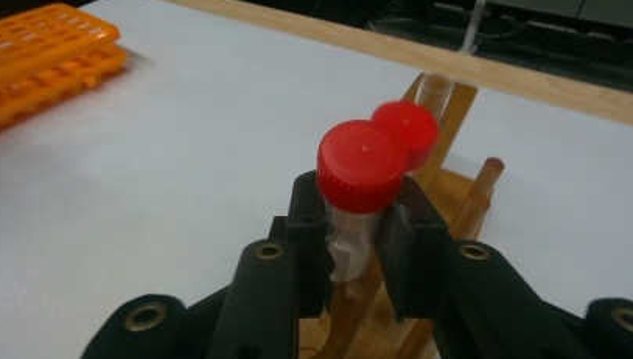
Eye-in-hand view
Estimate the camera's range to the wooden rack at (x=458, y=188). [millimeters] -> Maybe 232 millimetres.
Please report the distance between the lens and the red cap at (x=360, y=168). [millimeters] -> Depth: 65 millimetres.
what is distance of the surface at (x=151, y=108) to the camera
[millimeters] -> The camera is 333 millimetres from the surface at (x=151, y=108).
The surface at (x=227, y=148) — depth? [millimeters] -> That's 290 millimetres.
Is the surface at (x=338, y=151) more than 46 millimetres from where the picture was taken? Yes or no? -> Yes
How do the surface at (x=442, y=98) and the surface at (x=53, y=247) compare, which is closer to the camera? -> Pretty sure it's the surface at (x=442, y=98).
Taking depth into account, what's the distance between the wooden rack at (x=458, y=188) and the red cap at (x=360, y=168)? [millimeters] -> That's roughly 189 millimetres.
